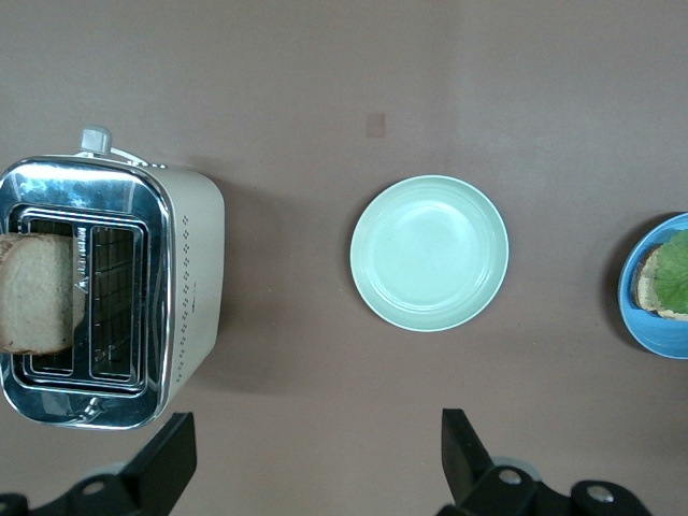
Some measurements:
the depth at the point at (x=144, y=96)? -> Approximately 19.8 in.
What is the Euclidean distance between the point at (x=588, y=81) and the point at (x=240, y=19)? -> Approximately 16.9 in.
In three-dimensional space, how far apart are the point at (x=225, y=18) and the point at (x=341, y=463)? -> Approximately 23.7 in.
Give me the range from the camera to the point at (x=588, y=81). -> Approximately 20.0 in.
